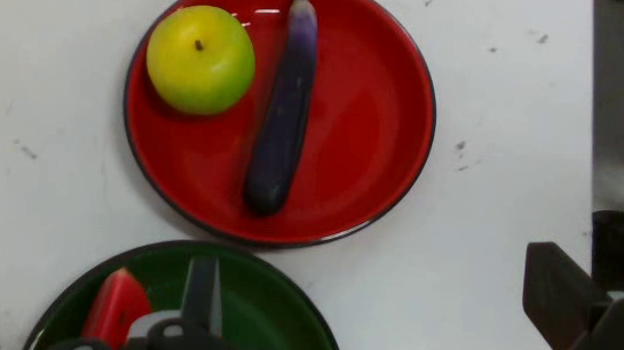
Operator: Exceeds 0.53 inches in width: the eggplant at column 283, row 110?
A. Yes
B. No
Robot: A
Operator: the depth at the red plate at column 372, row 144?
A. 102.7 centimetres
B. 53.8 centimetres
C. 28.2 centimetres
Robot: B
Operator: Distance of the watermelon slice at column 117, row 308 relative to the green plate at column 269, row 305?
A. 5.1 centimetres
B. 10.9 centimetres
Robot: B
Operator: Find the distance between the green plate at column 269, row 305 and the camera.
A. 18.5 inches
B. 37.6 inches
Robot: A
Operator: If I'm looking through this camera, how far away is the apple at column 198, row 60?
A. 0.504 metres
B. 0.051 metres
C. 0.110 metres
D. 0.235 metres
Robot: A
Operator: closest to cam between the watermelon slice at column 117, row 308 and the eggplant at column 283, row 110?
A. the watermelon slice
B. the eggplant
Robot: A
